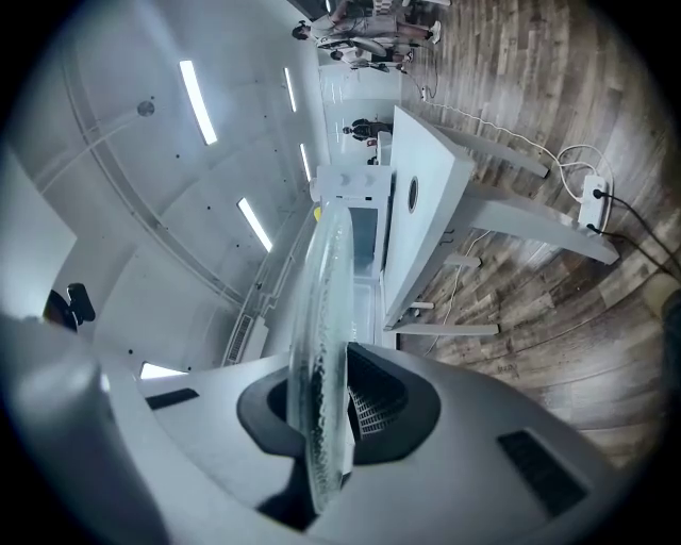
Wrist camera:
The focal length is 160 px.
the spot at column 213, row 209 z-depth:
236 cm
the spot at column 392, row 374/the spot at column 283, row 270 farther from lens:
the spot at column 283, row 270
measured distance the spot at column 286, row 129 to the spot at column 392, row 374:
579 cm
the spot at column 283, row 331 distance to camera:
330 cm
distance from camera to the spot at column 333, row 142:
407 cm
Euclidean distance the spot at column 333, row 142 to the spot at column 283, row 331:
534 cm
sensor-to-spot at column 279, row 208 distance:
432 cm
